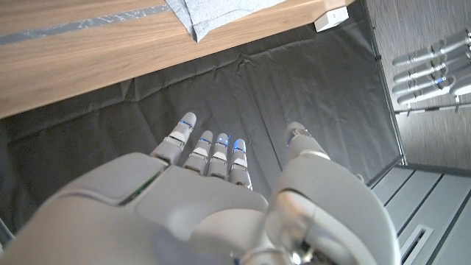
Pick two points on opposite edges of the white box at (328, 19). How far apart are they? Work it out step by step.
Real size: about 16.6 cm
Opposite edges: (314, 25), (347, 13)
Size in the image = sqrt((347 - 314)^2 + (25 - 13)^2) = 35 px
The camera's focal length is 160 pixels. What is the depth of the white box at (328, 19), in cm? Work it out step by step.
Depth = focal length * real size / size in the image = 160 * 16.6 / 35 = 75.9 cm
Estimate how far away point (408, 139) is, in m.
1.494
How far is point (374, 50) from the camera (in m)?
0.902
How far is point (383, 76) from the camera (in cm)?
90.9
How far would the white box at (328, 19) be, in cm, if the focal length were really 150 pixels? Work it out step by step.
Depth = focal length * real size / size in the image = 150 * 16.6 / 35 = 71.1 cm
